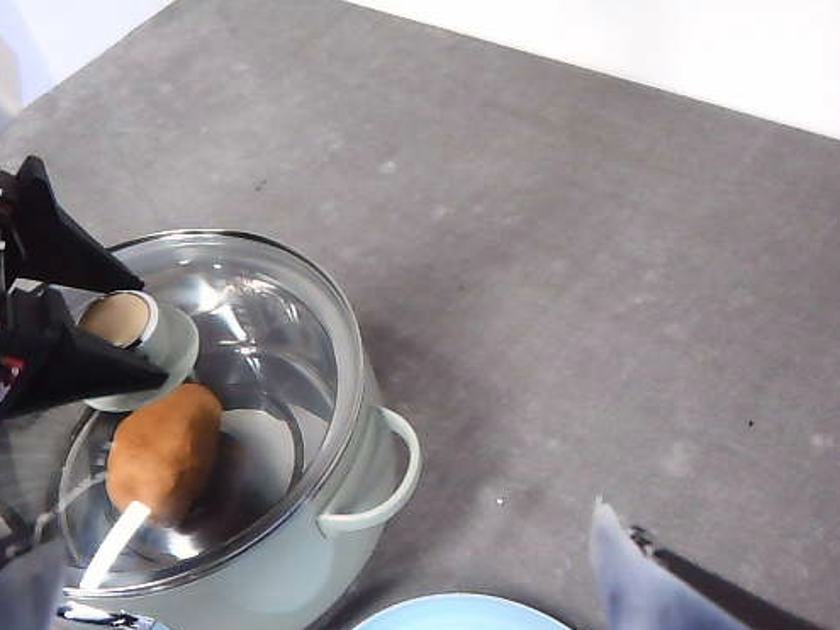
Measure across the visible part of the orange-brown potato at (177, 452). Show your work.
True size ≈ 6.1 cm
Endpoints: (114, 432), (214, 465)
Size in the image = √((214 − 114)² + (465 − 432)²) = 105 px
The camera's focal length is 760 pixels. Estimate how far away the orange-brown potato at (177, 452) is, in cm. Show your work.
Distance = focal length × true size ÷ size in the image = 760 × 6.1 ÷ 105 = 44.2 cm
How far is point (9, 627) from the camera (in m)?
0.108
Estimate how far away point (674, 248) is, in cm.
58.5
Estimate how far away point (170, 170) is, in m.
0.754
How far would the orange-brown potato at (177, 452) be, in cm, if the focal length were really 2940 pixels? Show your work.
Distance = focal length × true size ÷ size in the image = 2940 × 6.1 ÷ 105 = 170.8 cm
